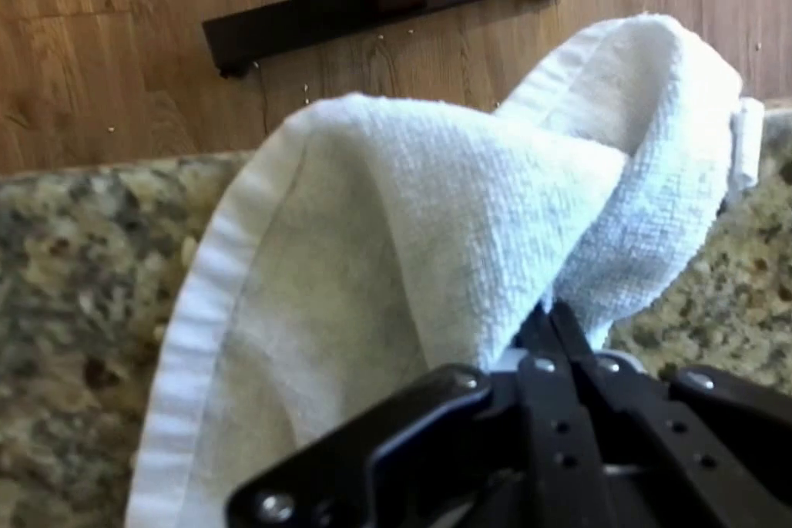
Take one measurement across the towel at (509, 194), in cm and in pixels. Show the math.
Physical size ≈ 18.3 cm
Endpoints: (151, 394), (733, 70)
Apparent size = √((733 − 151)² + (394 − 70)²) = 666 px
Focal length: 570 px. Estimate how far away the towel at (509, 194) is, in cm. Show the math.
Distance = focal length × physical size ÷ apparent size = 570 × 18.3 ÷ 666 = 15.7 cm
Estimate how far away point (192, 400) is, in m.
0.16
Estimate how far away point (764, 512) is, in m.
0.07
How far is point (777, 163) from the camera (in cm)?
17.8
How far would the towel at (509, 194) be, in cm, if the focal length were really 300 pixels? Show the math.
Distance = focal length × physical size ÷ apparent size = 300 × 18.3 ÷ 666 = 8.2 cm
